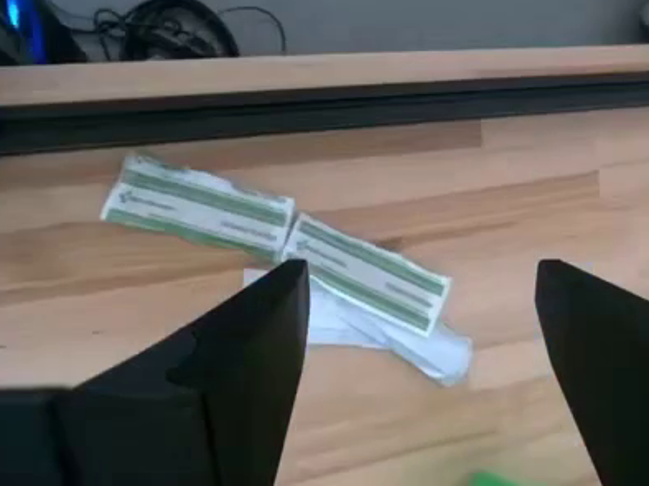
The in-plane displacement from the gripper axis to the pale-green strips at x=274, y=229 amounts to 6 cm to the left and 5 cm down.
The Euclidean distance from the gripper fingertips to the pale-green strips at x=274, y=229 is 17 cm.
